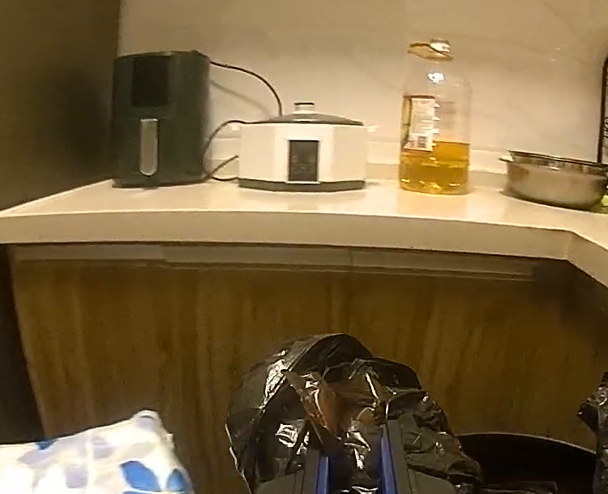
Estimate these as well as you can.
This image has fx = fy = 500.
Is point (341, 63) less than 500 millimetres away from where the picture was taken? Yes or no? no
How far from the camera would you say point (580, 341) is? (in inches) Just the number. 26.3
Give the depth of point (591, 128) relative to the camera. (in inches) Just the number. 46.5
